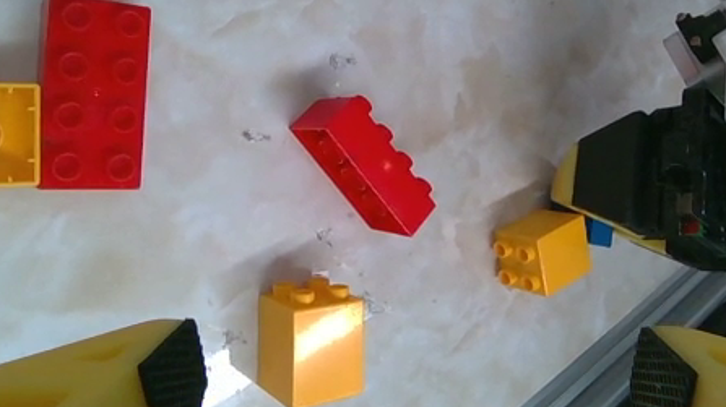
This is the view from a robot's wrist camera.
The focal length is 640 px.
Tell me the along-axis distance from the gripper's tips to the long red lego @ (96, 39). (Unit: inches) 5.2
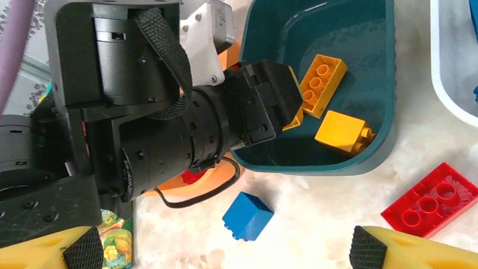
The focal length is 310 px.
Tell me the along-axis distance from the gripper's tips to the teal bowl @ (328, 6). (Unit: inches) 13.5
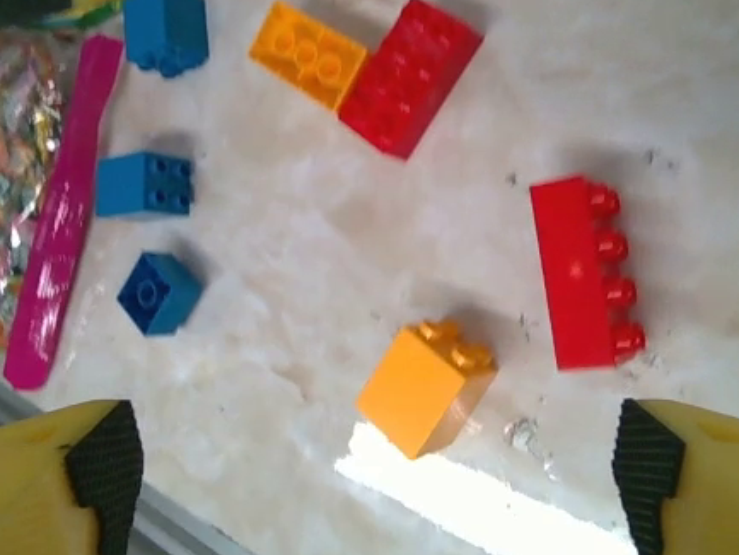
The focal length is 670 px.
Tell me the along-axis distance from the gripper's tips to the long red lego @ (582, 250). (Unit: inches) 4.7
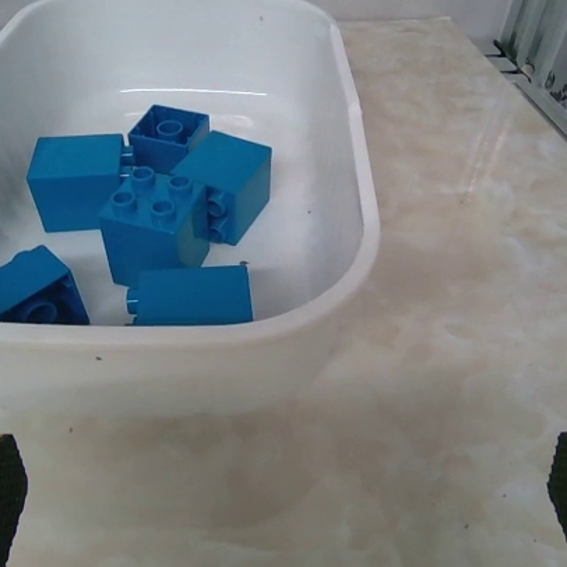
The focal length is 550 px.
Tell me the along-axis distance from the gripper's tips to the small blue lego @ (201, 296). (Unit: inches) 3.7
